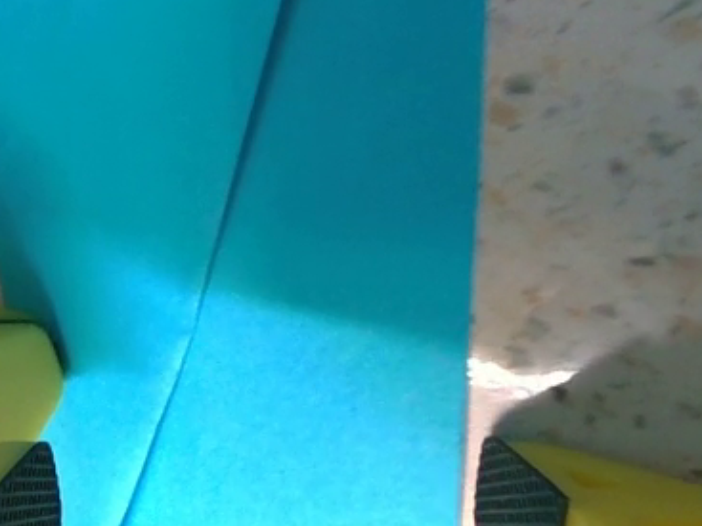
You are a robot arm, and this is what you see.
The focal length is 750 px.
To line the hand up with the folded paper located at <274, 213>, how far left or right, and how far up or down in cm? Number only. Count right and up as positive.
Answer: [0.1, 2.6]
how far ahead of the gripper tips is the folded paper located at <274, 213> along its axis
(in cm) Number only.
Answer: 2.3
